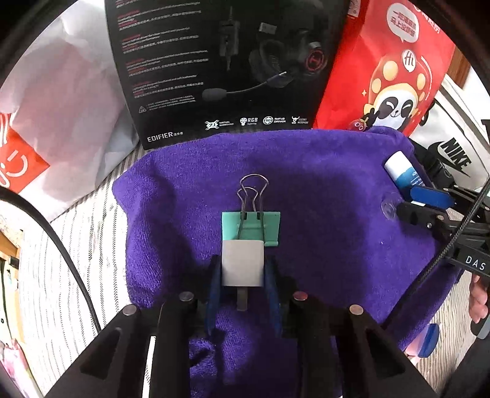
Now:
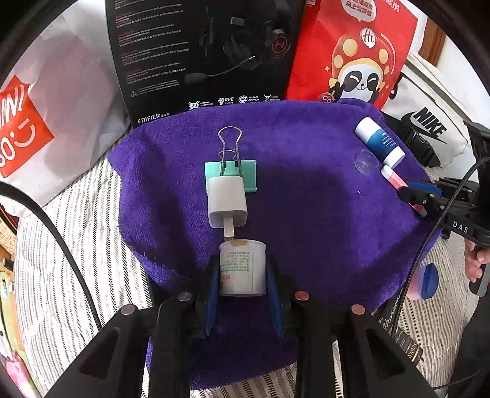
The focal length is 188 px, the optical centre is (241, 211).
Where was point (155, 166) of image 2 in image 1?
[165, 207]
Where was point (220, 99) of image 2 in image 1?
[243, 120]
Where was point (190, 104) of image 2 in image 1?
[208, 123]
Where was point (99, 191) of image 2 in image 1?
[105, 219]
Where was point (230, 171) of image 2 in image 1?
[250, 224]
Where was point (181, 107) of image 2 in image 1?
[197, 125]
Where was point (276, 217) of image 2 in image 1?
[296, 275]
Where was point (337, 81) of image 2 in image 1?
[372, 107]
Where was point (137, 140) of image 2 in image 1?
[145, 176]
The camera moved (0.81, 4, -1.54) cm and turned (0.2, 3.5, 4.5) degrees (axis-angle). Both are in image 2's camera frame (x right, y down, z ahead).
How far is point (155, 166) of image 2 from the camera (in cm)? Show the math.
Match in image 1: (165, 207)
Lens distortion: too large to triangulate
Estimated depth ≈ 14.0 cm
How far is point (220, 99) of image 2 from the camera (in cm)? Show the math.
Match in image 1: (243, 120)
Lens distortion: too large to triangulate
Estimated depth ≈ 20.1 cm
